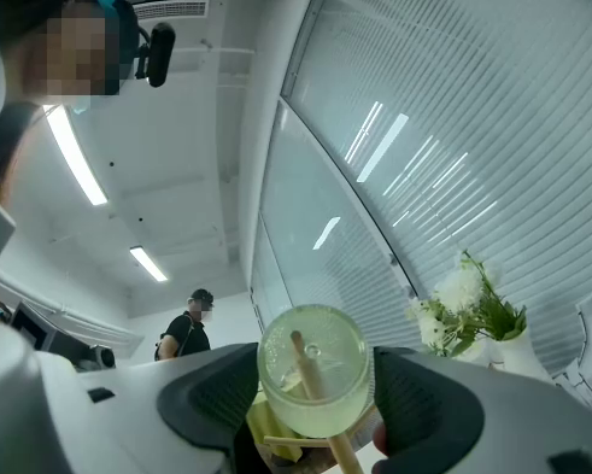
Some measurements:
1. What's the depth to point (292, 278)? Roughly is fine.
I'd estimate 132cm.
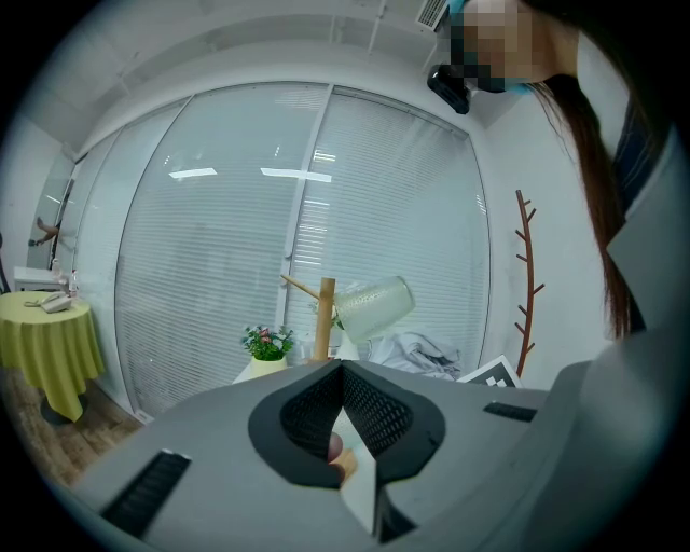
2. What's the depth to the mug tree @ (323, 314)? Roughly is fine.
I'd estimate 23cm.
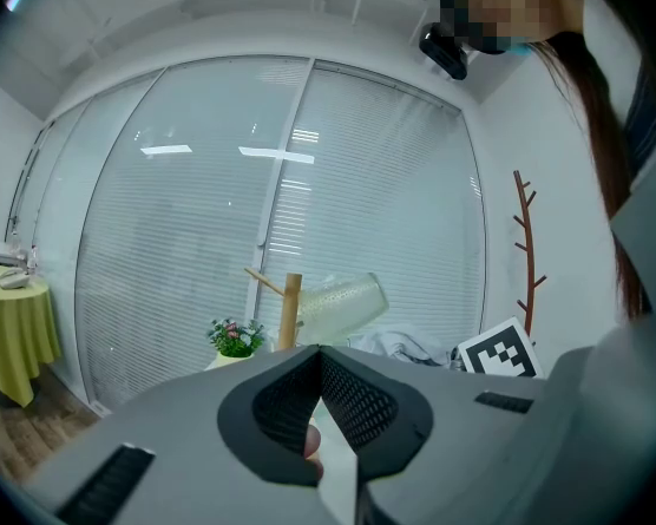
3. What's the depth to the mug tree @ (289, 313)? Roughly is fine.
I'd estimate 22cm.
